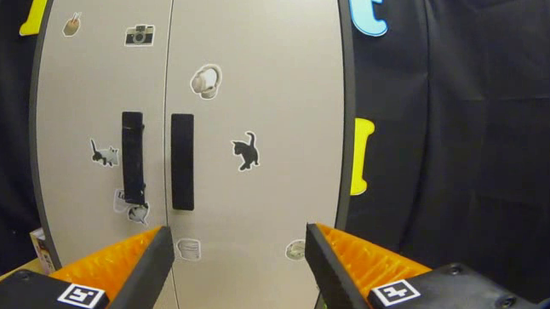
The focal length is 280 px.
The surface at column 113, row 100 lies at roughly 368 mm from the camera.
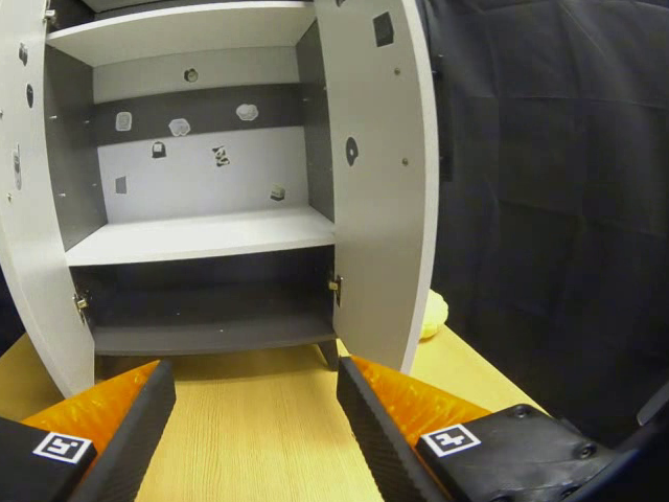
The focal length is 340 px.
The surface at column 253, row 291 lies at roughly 583 mm from the camera.
